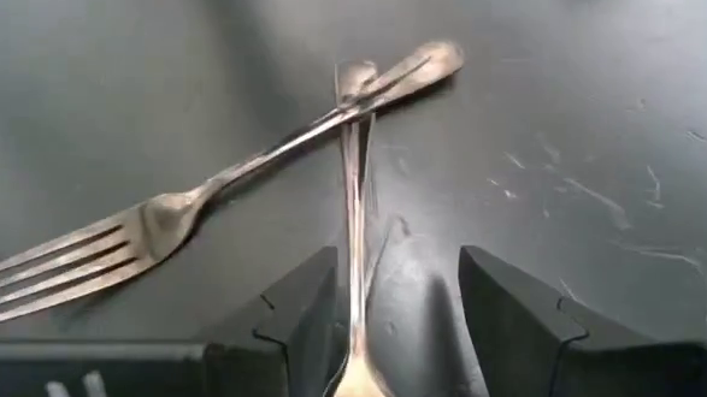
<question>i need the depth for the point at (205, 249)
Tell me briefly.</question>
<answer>Around 13.5cm.</answer>
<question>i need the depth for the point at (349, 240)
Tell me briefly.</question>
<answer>Around 13.5cm.</answer>
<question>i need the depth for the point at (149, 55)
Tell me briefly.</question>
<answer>Around 16.8cm.</answer>
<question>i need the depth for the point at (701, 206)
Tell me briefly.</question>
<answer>Around 13.8cm.</answer>
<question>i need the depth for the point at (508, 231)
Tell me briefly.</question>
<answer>Around 13.5cm.</answer>
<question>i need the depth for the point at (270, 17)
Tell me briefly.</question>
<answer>Around 17.6cm.</answer>
